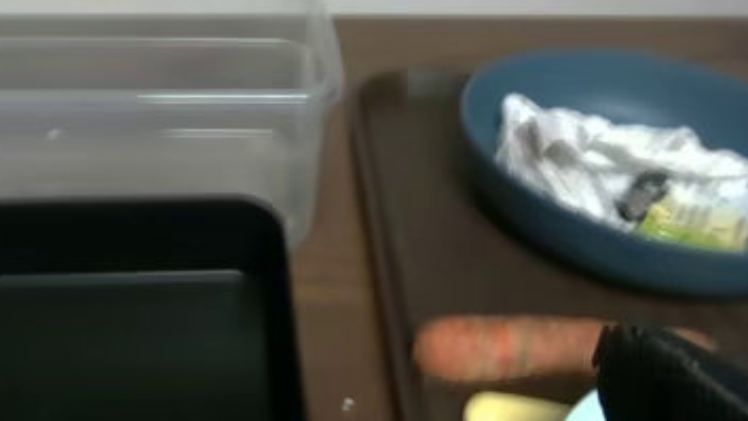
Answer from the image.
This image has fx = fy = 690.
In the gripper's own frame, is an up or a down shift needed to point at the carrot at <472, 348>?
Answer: Down.
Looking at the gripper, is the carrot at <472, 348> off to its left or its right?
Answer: Right.
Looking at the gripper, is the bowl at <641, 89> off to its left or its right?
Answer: Right.
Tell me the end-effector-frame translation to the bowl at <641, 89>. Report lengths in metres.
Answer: Right by 0.237 m, down by 0.110 m, forward by 0.338 m.
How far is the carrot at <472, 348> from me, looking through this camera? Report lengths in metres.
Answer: 0.280 m.
